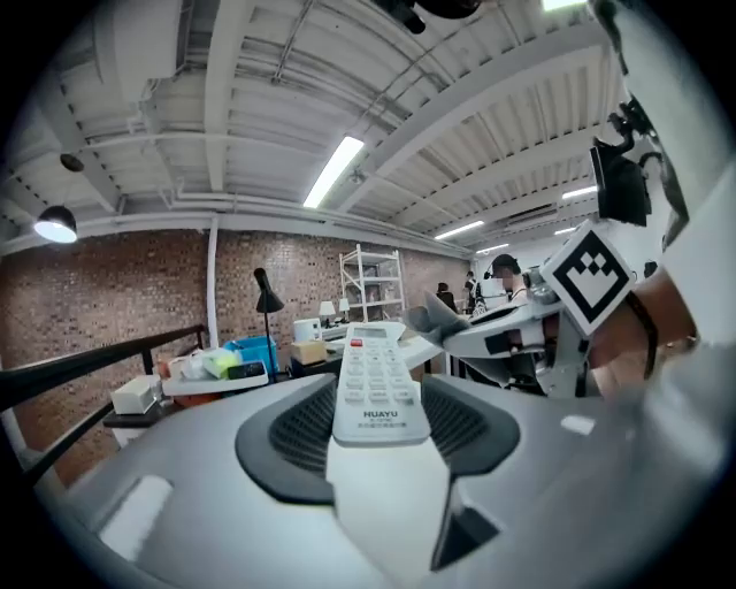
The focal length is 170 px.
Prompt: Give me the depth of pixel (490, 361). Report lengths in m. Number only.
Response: 0.155

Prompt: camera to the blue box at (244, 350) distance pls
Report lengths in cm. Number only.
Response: 69.7

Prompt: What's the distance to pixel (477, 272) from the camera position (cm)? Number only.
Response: 509.3

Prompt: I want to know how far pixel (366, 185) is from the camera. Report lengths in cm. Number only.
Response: 207.6

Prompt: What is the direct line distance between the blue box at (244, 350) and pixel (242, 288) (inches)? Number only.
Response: 74.7

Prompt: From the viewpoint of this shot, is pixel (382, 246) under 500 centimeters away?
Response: Yes.

